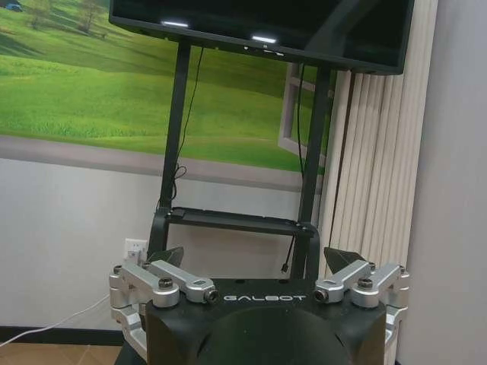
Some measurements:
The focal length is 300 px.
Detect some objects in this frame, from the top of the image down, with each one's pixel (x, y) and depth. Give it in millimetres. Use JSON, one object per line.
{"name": "black flat screen tv", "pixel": [358, 36], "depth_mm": 961}
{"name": "green landscape mural", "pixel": [68, 74], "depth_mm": 1075}
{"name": "beige curtain", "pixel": [367, 197], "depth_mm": 1135}
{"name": "white wall socket", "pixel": [135, 250], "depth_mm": 1138}
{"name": "black tv stand", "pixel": [306, 252], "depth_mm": 998}

